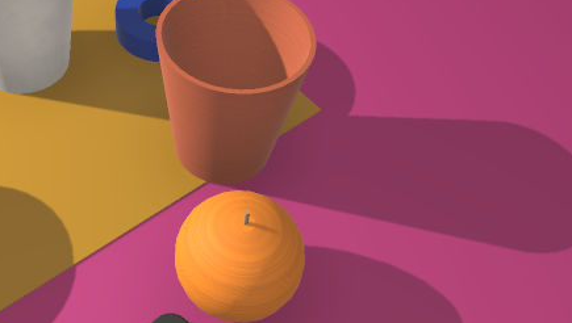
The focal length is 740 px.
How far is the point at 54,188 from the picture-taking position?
0.437m

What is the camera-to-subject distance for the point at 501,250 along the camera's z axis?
46.0 centimetres

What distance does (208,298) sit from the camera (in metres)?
0.369

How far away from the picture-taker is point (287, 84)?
0.383m

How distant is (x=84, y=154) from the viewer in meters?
0.456

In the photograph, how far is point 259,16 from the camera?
43.6 cm

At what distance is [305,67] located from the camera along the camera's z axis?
1.284ft

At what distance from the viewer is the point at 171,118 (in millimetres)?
431
